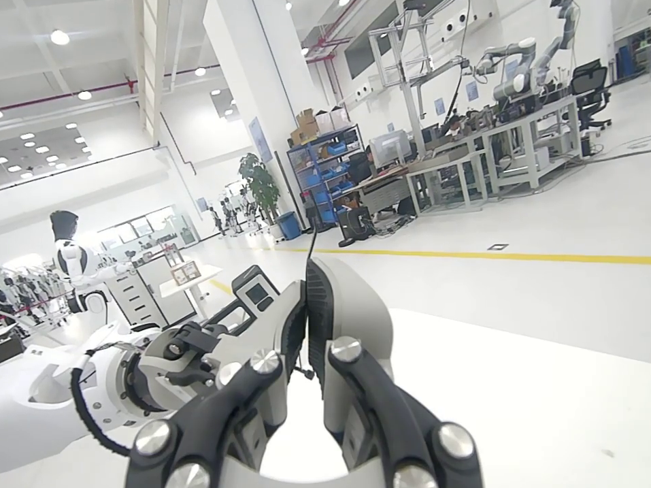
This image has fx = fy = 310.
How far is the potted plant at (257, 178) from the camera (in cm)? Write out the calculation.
True span ≈ 117.4 cm
Edge pixels: (244, 156), (278, 212)
Apparent span = sqrt((278 - 244)^2 + (212 - 156)^2) = 66 px
Depth = focal length * true span / apparent span = 310 * 117.4 / 66 = 551.4 cm
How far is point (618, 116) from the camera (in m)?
4.518
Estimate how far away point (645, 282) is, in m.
1.553
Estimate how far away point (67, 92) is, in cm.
590.8
